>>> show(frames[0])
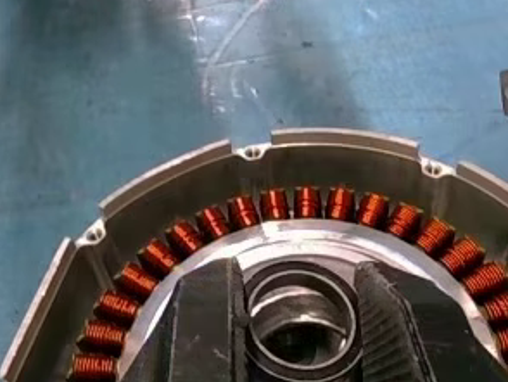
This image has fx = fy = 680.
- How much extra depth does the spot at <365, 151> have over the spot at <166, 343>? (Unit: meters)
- Roughly 0.051 metres.
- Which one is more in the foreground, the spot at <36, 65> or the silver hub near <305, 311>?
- The silver hub near <305, 311>.
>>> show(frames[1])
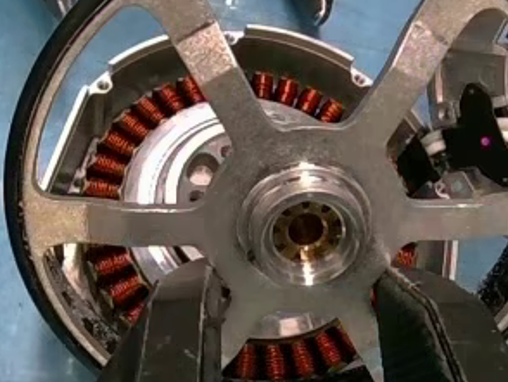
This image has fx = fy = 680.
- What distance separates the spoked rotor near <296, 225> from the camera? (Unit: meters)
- Roughly 0.100 metres.
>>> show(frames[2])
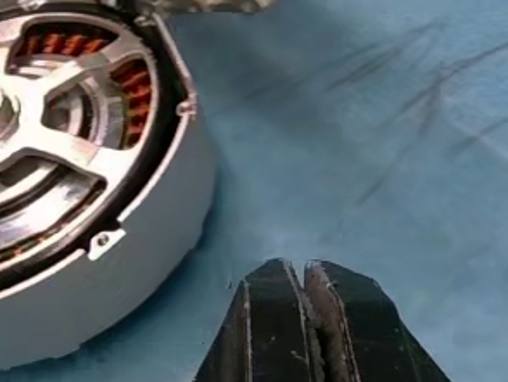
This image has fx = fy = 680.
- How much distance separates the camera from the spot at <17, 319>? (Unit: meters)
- Roughly 0.125 metres.
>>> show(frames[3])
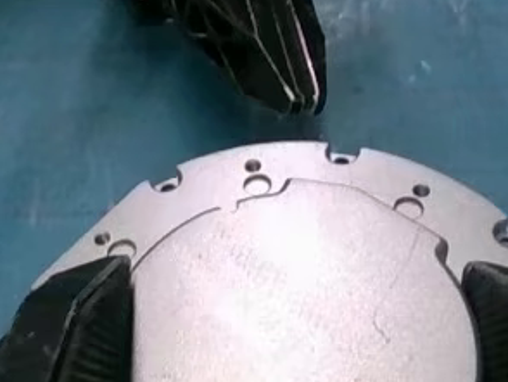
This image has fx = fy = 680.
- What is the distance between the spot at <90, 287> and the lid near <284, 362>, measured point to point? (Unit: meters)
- Roughly 0.028 metres.
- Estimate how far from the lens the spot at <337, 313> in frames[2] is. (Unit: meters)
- Roughly 0.080 metres.
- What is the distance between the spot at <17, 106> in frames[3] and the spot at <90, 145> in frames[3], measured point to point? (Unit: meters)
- Roughly 0.036 metres.
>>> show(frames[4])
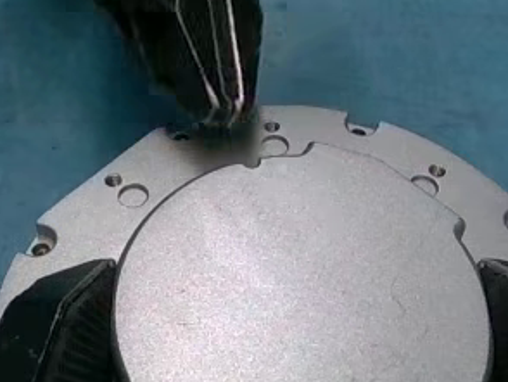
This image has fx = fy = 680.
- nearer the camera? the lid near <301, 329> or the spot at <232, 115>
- The lid near <301, 329>.
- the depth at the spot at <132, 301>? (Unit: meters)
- Roughly 0.093 metres.
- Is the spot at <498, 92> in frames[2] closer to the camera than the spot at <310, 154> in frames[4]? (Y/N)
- N.
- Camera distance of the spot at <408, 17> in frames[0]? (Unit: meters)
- Roughly 0.211 metres.
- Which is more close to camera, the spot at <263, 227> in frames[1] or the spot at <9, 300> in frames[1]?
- The spot at <263, 227> in frames[1].
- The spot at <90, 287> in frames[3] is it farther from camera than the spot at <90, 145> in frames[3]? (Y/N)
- N.
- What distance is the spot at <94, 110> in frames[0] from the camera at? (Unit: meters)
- Roughly 0.189 metres.
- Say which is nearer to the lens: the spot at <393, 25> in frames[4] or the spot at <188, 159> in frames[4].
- The spot at <188, 159> in frames[4].
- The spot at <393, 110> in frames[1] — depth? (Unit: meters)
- Roughly 0.097 metres.
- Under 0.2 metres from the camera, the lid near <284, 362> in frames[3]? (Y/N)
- Y.
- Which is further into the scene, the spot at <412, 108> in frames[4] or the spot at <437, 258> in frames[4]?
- The spot at <412, 108> in frames[4].
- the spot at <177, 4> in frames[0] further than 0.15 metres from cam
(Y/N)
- Y.
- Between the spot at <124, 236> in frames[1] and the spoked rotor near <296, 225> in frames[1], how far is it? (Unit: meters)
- Roughly 0.025 metres.
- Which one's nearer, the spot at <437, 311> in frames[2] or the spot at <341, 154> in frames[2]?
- The spot at <437, 311> in frames[2].
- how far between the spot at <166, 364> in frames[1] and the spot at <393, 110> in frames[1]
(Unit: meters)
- Roughly 0.048 metres.
